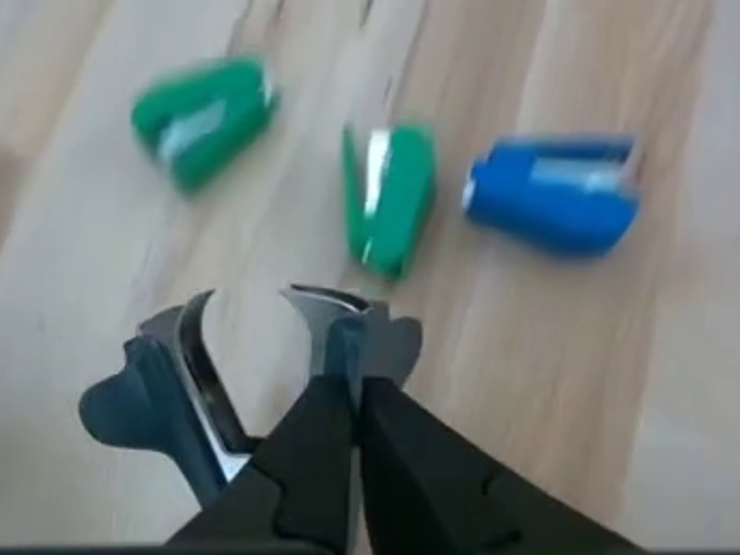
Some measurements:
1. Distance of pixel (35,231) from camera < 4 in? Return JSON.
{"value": false}
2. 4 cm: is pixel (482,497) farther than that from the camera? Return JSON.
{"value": true}
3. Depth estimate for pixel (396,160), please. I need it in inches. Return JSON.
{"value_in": 7.0}
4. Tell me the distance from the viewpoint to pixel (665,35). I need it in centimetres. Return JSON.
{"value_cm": 20.2}
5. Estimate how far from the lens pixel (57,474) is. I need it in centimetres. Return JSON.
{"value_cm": 17.2}
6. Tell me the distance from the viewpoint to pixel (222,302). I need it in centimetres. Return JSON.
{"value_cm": 18.4}
